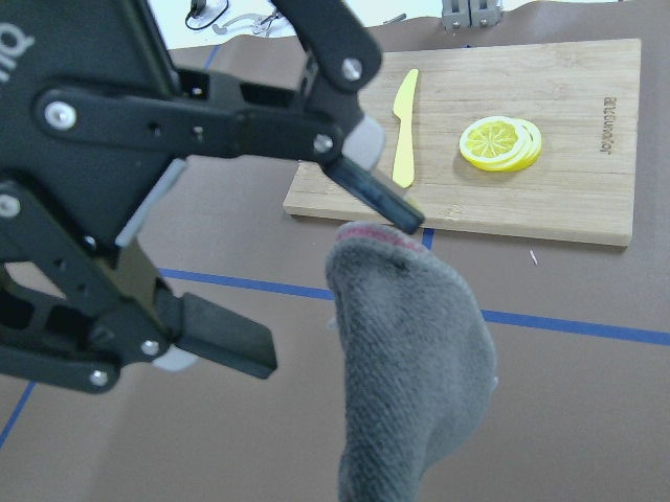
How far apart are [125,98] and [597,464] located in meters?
0.366

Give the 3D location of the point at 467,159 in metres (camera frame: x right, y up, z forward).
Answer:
(0.130, 0.089, 0.479)

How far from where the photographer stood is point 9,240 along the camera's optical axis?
0.393 feet

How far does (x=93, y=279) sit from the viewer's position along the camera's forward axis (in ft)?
0.422

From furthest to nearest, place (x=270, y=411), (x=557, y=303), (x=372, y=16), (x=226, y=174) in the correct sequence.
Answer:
1. (x=372, y=16)
2. (x=226, y=174)
3. (x=270, y=411)
4. (x=557, y=303)

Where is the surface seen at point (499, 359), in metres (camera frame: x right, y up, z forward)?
(0.130, -0.088, 0.386)

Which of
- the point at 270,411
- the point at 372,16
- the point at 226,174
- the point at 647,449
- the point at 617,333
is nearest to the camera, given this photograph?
the point at 647,449

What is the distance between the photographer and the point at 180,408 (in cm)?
45.6

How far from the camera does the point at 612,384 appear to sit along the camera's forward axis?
1.157 ft

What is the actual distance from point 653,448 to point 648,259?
0.146 meters

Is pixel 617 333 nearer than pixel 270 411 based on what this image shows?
Yes

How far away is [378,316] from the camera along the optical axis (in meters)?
0.162

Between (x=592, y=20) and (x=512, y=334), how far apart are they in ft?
1.256

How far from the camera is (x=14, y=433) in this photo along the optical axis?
50.3 cm

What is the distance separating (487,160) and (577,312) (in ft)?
0.509

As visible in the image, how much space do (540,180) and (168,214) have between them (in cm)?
42.6

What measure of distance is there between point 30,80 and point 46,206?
0.029 meters

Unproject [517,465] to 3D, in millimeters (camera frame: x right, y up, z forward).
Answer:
(130, -155, 346)

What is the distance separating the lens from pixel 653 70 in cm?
47.8

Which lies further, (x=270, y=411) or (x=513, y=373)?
(x=270, y=411)

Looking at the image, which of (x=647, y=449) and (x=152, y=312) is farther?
(x=647, y=449)

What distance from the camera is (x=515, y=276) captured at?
0.418 metres

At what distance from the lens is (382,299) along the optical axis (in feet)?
0.542
